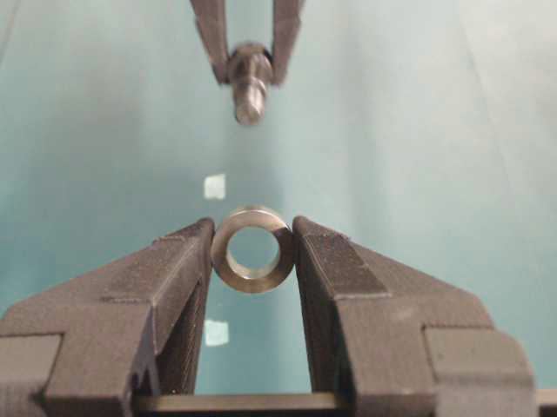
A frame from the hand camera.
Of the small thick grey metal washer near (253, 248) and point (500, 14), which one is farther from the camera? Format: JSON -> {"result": "point (500, 14)"}
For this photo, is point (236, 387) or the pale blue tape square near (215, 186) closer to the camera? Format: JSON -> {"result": "point (236, 387)"}
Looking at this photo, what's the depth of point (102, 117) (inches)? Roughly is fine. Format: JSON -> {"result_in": 13}
